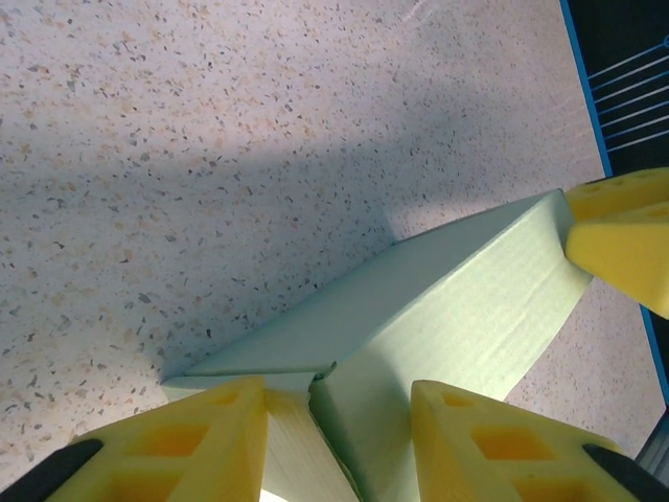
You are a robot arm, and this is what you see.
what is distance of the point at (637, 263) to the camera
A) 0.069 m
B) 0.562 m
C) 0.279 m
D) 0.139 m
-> D)
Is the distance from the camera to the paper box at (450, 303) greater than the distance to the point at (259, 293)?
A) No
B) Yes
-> A)
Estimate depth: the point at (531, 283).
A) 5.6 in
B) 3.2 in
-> A)
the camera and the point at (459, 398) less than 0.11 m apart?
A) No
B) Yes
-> B)
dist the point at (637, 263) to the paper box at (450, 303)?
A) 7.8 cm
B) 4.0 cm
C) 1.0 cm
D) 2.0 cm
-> A)
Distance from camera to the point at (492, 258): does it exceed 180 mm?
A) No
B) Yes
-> A)
